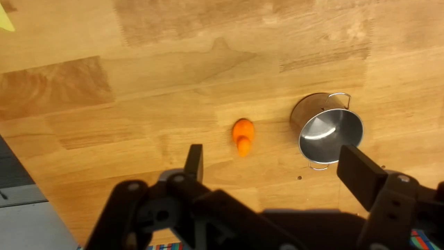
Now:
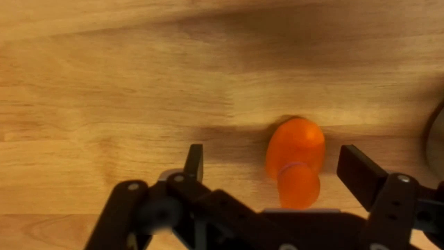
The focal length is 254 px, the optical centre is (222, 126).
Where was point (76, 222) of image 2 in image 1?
[149, 176]
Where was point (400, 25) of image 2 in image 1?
[275, 85]
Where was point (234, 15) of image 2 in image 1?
[216, 86]
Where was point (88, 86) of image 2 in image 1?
[157, 116]
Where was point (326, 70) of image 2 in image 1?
[253, 101]
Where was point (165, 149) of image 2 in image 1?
[191, 137]
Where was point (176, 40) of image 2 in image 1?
[194, 95]
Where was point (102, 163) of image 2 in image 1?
[162, 147]
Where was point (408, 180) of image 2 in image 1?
on the gripper
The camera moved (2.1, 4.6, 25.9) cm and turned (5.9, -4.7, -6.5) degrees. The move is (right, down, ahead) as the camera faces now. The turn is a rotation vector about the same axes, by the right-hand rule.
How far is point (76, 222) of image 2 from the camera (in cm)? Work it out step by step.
Same point in image 1: (149, 176)
Lens distortion: small
Corrected for the turn = (149, 176) rotated by (-5.9, 4.7, 6.5) degrees = (163, 195)
Shift in x = 163 - 76 = 87 px
Pixels from centre = 163 - 222 = -59 px
Depth = (focal length × move right - pixels from centre × move ahead) / shift = (254 × 2.1 - (-59) × 25.9) / 87 = (533.4 - (-1528.1)) / 87 = 2061.5 / 87 = 23.7 cm
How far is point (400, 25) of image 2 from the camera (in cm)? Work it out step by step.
Same point in image 1: (275, 85)
Lens distortion: small
Corrected for the turn = (275, 85) rotated by (-5.9, 4.7, 6.5) degrees = (299, 118)
Shift in x = 299 - 400 = -101 px
Pixels from centre = 299 - 222 = 77 px
Depth = (focal length × move right - pixels from centre × move ahead) / shift = (254 × 2.1 - 77 × 25.9) / (-101) = (533.4 - 1994.3) / (-101) = -1460.9 / (-101) = 14.5 cm
